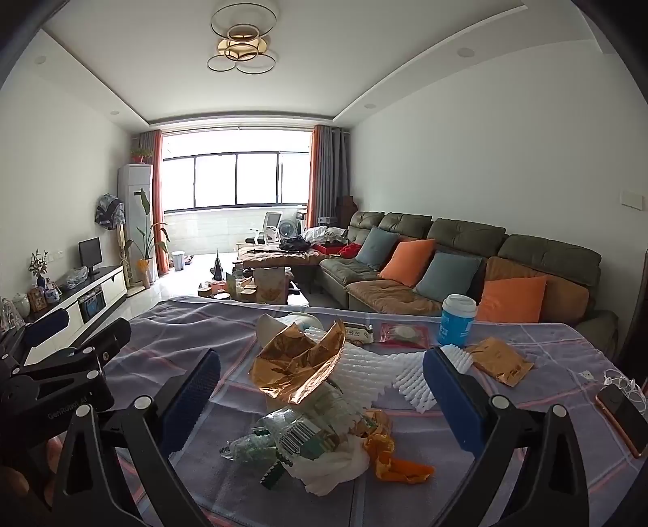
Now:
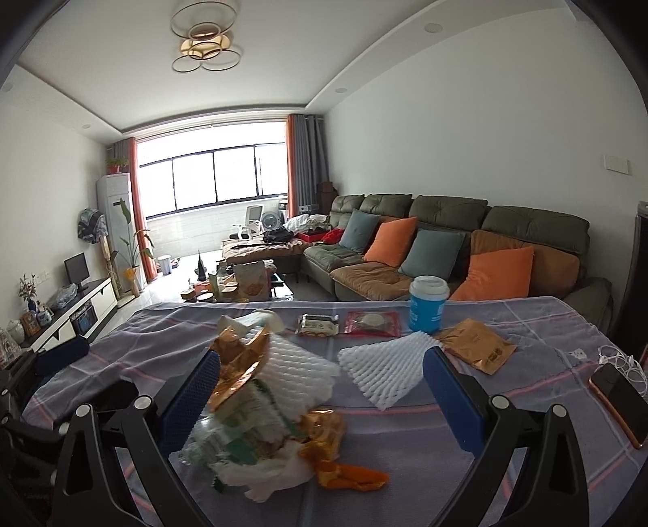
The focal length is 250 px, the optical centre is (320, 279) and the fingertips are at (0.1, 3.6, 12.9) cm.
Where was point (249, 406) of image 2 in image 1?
[324, 400]
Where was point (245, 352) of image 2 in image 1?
[314, 349]
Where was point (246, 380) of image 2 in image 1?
[326, 374]
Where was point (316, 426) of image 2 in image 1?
[371, 423]
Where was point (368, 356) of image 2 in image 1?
[406, 364]
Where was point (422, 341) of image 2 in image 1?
[454, 353]
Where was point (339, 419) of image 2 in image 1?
[386, 418]
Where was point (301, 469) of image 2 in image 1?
[363, 461]
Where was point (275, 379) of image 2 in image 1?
[343, 374]
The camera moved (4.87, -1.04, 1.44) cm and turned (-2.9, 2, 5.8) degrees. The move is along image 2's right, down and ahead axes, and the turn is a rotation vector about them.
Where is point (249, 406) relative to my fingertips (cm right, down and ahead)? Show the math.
Same point in image 1: (324, 400)
Lens distortion: too large to triangulate
Estimated depth ≈ 13.5 cm
Right of the camera ≈ -4.4 cm
Down from the camera ≈ 7.8 cm
Offset = (right, down, depth) − fingertips = (-4.4, 7.8, 13.5) − (0.1, 3.6, 12.9) = (-4.5, 4.2, 0.6) cm
Is that point where the fingertips would close? no
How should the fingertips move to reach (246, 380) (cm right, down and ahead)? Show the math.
Same point in image 1: (326, 374)
Lens distortion: too large to triangulate
Estimated depth ≈ 13.8 cm
Right of the camera ≈ -4.5 cm
Down from the camera ≈ 6.1 cm
Offset = (right, down, depth) − fingertips = (-4.5, 6.1, 13.8) − (0.1, 3.6, 12.9) = (-4.6, 2.5, 0.9) cm
Is that point where the fingertips would close? no
